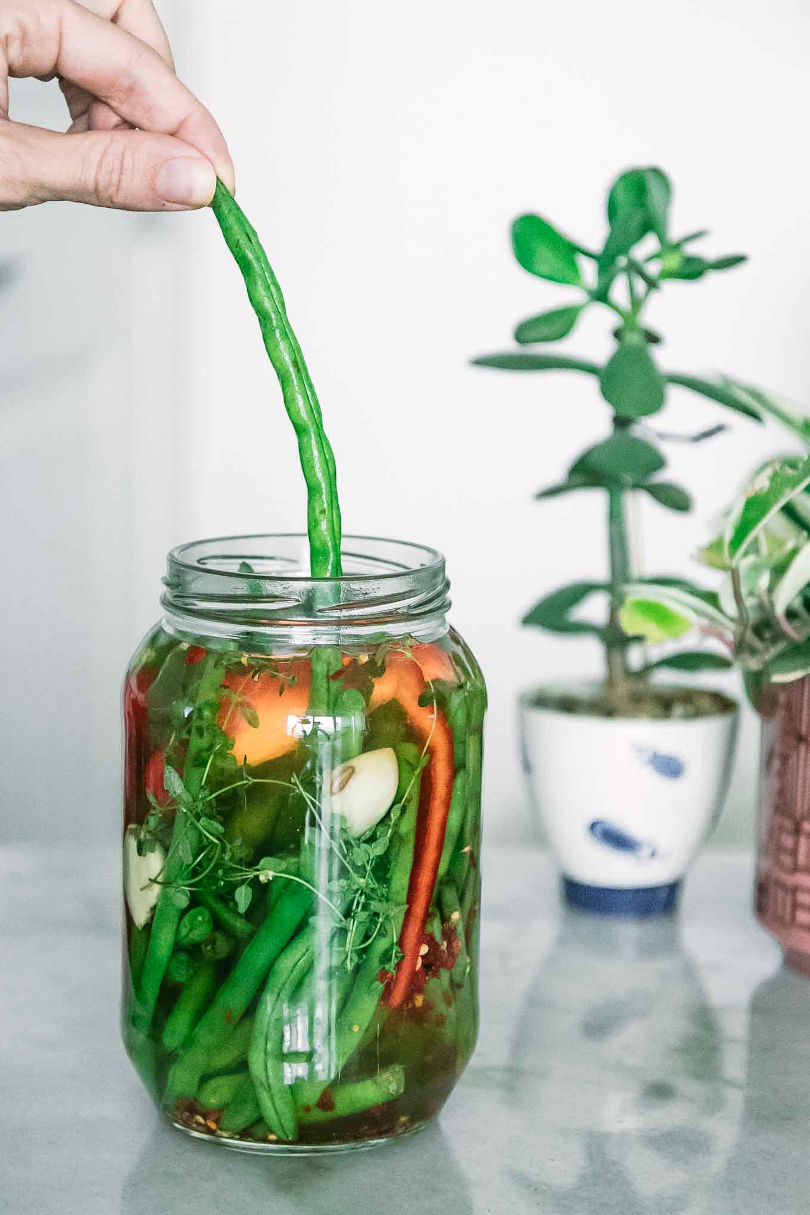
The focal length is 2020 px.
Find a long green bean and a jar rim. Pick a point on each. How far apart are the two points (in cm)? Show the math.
Long green bean: pixel (288, 382), depth ≈ 57.0 cm
Jar rim: pixel (296, 598), depth ≈ 56.9 cm
Difference across the image ≈ 6.1 cm
Depth difference = 57.0 − 56.9 = 0.1 cm
Straight-line distance = √(difference across the image² + depth difference²) = √(6.1² + 0.1²) = 6.1 cm
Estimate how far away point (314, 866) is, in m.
0.564
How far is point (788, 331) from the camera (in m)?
1.033
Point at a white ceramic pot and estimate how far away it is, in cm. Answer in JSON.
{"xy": [626, 800], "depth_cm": 77.7}
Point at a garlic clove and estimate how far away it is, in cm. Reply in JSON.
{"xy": [141, 878], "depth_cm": 58.7}
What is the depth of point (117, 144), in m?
0.583
